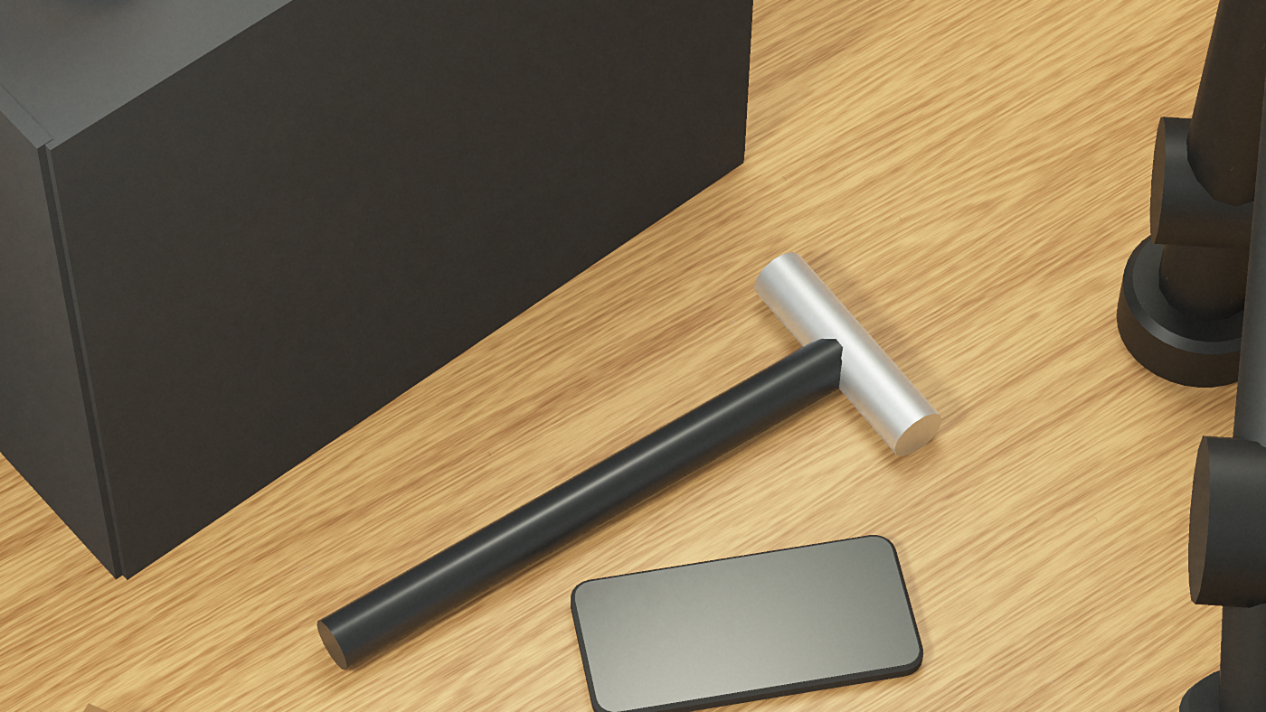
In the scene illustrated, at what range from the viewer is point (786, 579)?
1756 mm

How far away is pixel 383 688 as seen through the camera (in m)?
1.731

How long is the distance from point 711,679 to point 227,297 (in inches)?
10.71

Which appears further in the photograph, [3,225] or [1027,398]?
[1027,398]

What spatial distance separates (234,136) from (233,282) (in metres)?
0.092

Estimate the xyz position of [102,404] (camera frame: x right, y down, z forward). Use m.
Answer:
(-0.222, 0.020, 1.650)

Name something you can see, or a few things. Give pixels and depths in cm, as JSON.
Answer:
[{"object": "hammer", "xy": [655, 462], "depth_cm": 177.2}]

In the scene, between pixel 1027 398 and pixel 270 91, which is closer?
pixel 270 91

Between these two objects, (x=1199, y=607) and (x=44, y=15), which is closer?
(x=44, y=15)

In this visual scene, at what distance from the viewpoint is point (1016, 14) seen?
195.6cm

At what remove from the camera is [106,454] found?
66.07 inches

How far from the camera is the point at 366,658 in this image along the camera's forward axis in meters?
1.730

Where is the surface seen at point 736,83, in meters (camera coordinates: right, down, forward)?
(0.048, -0.127, 1.843)

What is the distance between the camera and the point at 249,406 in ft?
5.686

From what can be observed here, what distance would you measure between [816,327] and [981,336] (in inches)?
3.28

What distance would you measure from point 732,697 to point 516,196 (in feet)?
0.807

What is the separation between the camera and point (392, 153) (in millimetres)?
1675

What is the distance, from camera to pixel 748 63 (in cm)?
183.8
